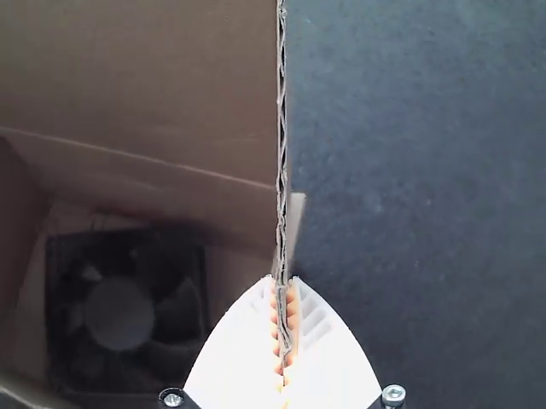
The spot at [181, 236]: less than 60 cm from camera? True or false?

true

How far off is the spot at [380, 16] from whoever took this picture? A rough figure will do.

roughly 39 cm

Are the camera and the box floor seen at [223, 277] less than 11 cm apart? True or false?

false

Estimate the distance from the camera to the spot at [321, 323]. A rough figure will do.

roughly 13 cm

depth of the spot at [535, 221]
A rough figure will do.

roughly 30 cm

